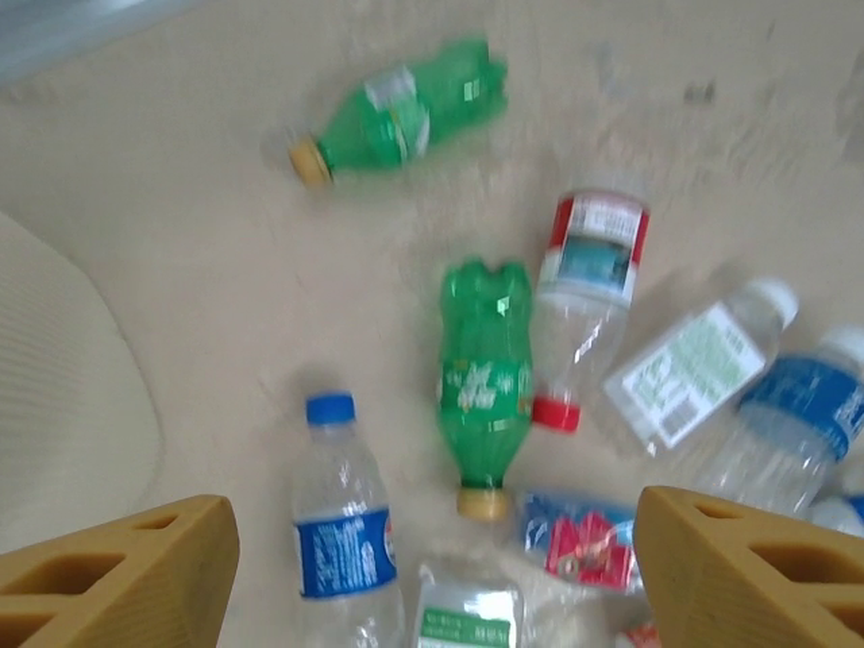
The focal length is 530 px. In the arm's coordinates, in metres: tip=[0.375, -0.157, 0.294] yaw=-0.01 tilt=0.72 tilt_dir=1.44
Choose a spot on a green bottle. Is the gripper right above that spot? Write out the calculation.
Green bottle: at (488, 365)
Where the gripper would land: (386, 473)
Offset right in the picture ≈ 0.056 m
Offset up in the picture ≈ 0.065 m
Picture right, in the arm's axes = (cos(yaw), sin(yaw)) = (cos(-0.01), sin(-0.01)) = (1.000, -0.010)
Picture up, in the arm's axes = (-sin(yaw), cos(yaw)) = (0.010, 1.000)
Move = offset right × picture right + offset up × picture up = 0.056 × (1.000, -0.010) + 0.065 × (0.010, 1.000) = (0.057, 0.064) m
Target = tip + move = (0.375, -0.157) + (0.057, 0.064) = (0.432, -0.093) m
Distance to move = √(0.057² + 0.064²) = 0.086 m
Lined up (within 0.02 m)? 0.086 ≥ 0.02, so no
